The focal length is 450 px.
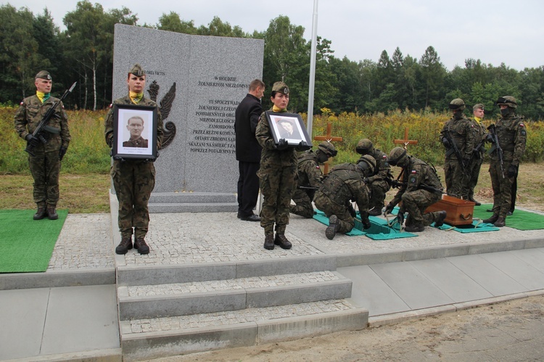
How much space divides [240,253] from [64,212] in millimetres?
3746

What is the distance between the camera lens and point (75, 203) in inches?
326

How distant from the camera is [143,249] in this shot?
490 centimetres

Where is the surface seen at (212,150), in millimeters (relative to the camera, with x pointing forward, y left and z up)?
(7836, 1052, 536)

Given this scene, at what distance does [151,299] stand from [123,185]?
1.35 metres

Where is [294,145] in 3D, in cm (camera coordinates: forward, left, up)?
(510, -25, 41)

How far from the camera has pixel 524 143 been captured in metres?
7.95

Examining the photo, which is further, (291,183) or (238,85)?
(238,85)

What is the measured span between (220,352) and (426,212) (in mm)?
5004

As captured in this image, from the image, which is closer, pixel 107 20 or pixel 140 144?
pixel 140 144

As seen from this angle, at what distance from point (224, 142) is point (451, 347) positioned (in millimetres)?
4934

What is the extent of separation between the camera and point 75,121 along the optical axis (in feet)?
50.9

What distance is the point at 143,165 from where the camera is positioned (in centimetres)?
481

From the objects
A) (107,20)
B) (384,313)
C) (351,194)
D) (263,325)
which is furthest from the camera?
(107,20)

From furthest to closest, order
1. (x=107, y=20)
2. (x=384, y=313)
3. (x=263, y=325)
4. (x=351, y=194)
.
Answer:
(x=107, y=20) → (x=351, y=194) → (x=384, y=313) → (x=263, y=325)

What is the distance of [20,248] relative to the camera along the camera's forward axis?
5.25 meters

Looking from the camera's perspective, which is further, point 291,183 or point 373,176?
point 373,176

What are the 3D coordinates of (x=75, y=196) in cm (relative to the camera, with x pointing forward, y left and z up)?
(880, 389, -32)

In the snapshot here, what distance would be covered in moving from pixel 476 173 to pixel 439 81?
52.3 metres

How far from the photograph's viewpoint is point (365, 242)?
21.0 feet

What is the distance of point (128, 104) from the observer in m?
4.65

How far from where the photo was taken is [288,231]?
6.48 metres

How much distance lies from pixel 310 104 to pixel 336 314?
421 centimetres
